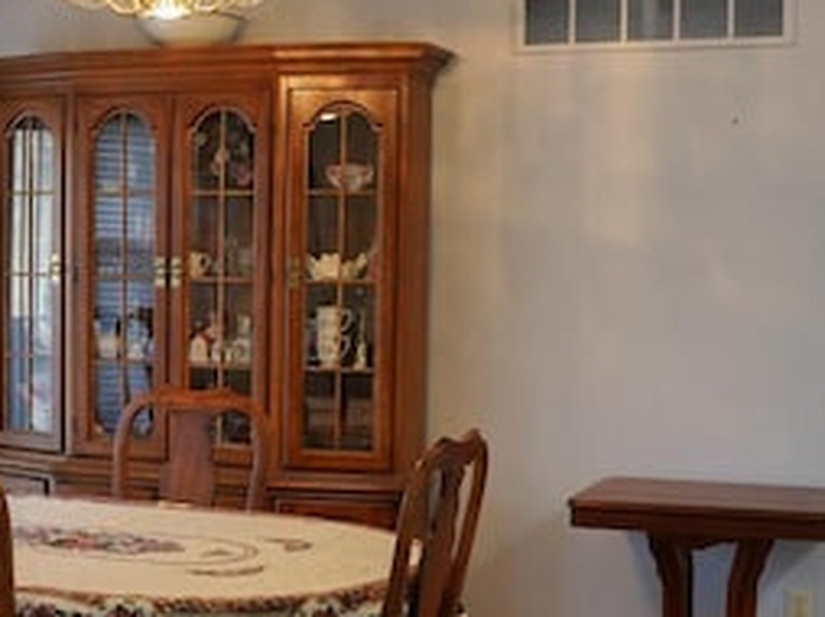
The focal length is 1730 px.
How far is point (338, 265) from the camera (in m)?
5.004
